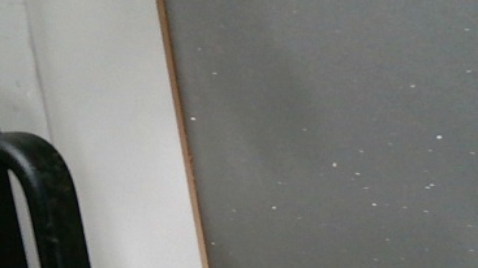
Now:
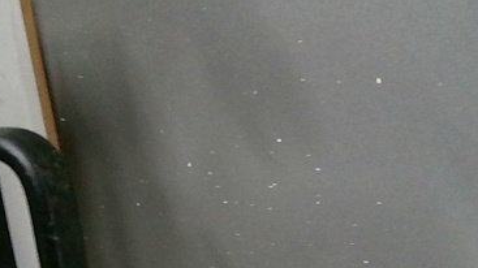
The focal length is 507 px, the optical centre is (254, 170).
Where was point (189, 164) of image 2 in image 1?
[333, 164]
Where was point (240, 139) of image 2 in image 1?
[392, 137]
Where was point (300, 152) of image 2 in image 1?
[461, 150]
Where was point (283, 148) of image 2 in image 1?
[441, 146]
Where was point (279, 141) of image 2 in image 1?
[437, 138]
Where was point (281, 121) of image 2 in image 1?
[441, 117]
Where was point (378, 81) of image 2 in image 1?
out of view
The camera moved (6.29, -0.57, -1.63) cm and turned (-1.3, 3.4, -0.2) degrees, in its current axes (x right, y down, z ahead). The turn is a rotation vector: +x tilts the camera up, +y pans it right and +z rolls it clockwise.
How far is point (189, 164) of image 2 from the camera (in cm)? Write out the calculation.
Match in image 1: (333, 164)
Lens distortion: small
Without the rotation = (333, 164) rotated by (1.3, -3.4, 0.2) degrees = (303, 153)
Shift in x = 303 - 189 = 114 px
Pixels from centre = 303 - 254 = 49 px
Depth = (focal length · move right - pixels from centre · move ahead) / shift = (507 · 6.29 - 49 · (-1.63)) / 114 = (3189.03 - (-79.87)) / 114 = 3268.9 / 114 = 28.7 cm
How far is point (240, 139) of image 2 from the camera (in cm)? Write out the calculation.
Match in image 1: (392, 137)
Lens distortion: small
Without the rotation = (392, 137) rotated by (1.3, -3.4, 0.2) degrees = (360, 126)
Shift in x = 360 - 240 = 120 px
Pixels from centre = 360 - 254 = 106 px
Depth = (focal length · move right - pixels from centre · move ahead) / shift = (507 · 6.29 - 106 · (-1.63)) / 120 = (3189.03 - (-172.78)) / 120 = 3361.81 / 120 = 28.0 cm
